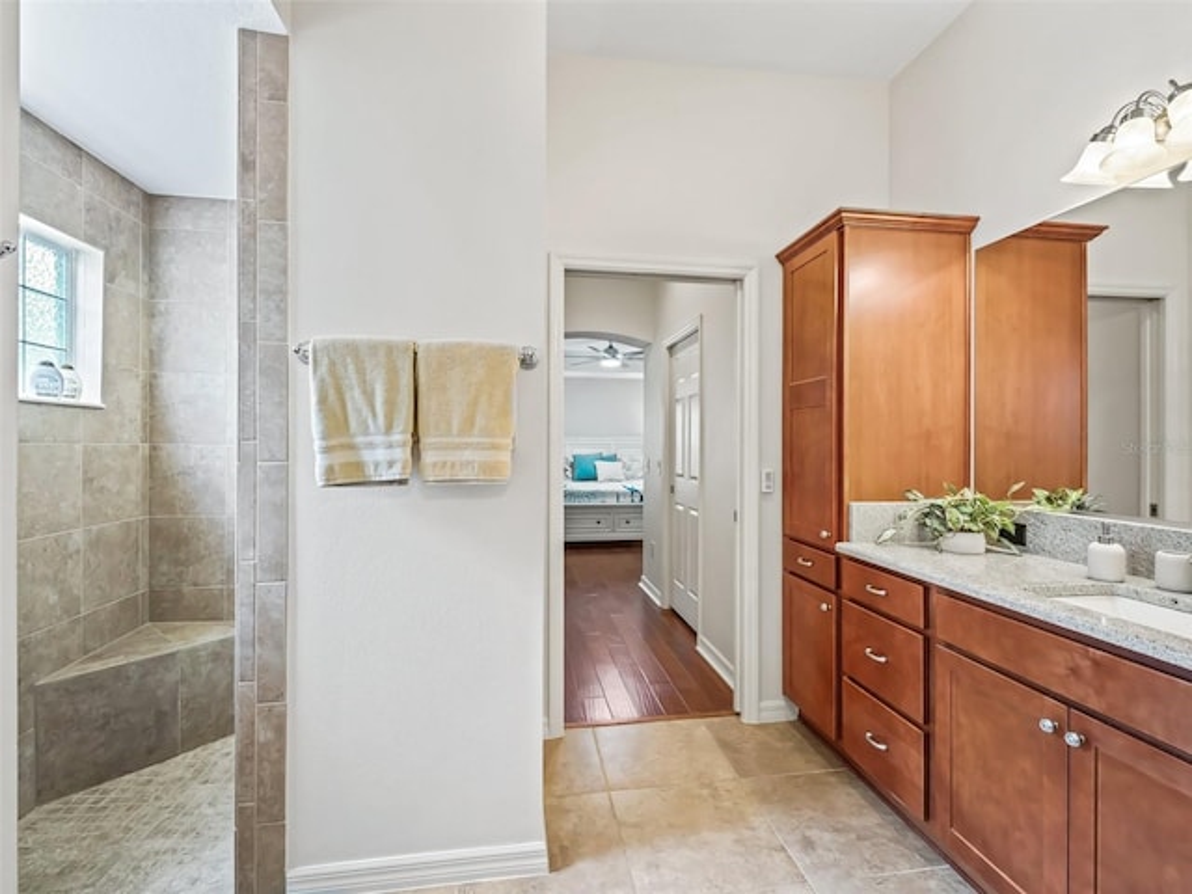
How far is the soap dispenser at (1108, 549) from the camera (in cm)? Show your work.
Edge pixels: (1106, 523), (1106, 582)
True span ~ 16.5 cm
Apparent span = 582 - 523 = 59 px
Focal length ~ 580 px
Depth = focal length * true span / apparent span = 580 * 16.5 / 59 = 162.2 cm
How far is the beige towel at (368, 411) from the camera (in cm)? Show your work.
Edge pixels: (361, 337), (361, 484)
True span ~ 38.9 cm
Apparent span = 484 - 337 = 147 px
Depth = focal length * true span / apparent span = 580 * 38.9 / 147 = 153.5 cm
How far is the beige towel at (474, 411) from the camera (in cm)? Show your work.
Edge pixels: (467, 341), (467, 483)
True span ~ 38.4 cm
Apparent span = 483 - 341 = 142 px
Depth = focal length * true span / apparent span = 580 * 38.4 / 142 = 156.8 cm
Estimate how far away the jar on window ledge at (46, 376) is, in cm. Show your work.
Edge pixels: (46, 360), (46, 397)
True span ~ 13.7 cm
Apparent span = 397 - 360 = 37 px
Depth = focal length * true span / apparent span = 580 * 13.7 / 37 = 214.8 cm
